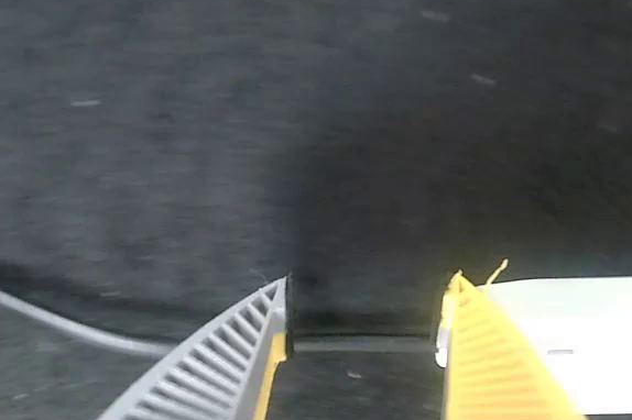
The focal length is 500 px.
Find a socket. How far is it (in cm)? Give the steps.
Position in the image: (595, 342)
Edge pixels: (593, 278), (597, 414)
Size in the image = √((597 - 593)² + (414 - 278)²) = 136 px
Physical size ≈ 3.2 cm
Depth = focal length × physical size / size in the image = 500 × 3.2 / 136 = 11.8 cm
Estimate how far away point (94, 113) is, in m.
0.11
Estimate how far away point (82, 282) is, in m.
0.12
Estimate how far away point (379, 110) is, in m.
0.11
